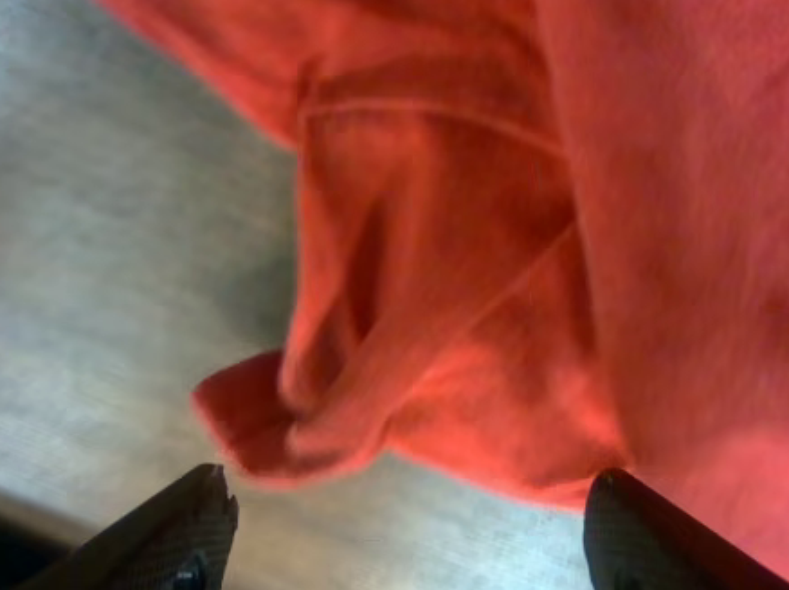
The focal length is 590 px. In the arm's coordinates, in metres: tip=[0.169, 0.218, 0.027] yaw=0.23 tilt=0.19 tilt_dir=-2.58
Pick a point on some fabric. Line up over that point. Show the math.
Fabric: pixel (642, 178)
Where the gripper would land: (430, 400)
Offset right in the picture ≈ 0.033 m
Offset up in the picture ≈ 0.047 m
Picture right, in the arm's axes = (cos(yaw), sin(yaw)) = (cos(0.23), sin(0.23)) = (0.974, 0.228)
Picture up, in the arm's axes = (-sin(yaw), cos(yaw)) = (-0.228, 0.974)
Move = offset right * picture right + offset up * picture up = 0.033 * (0.974, 0.228) + 0.047 * (-0.228, 0.974) = (0.021, 0.053) m
New position = tip + move = (0.169, 0.218) + (0.021, 0.053) = (0.190, 0.271) m
Distance to move = sqrt(0.021^2 + 0.053^2) = 0.057 m
Lined up already (within 0.02 m)? 0.057 >= 0.02, so no
